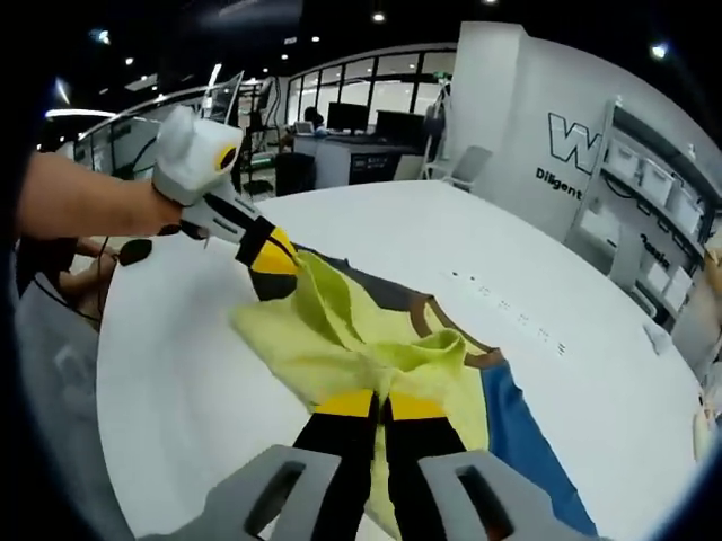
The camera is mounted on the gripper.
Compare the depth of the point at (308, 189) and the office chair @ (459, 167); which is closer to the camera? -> The office chair @ (459, 167)
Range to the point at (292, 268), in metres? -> About 0.230 m
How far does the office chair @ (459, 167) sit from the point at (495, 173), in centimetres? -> About 51.9 cm
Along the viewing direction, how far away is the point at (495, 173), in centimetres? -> About 210.3 cm
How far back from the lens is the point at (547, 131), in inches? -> About 58.6 in
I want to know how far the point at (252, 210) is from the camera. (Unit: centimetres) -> About 22.3 cm
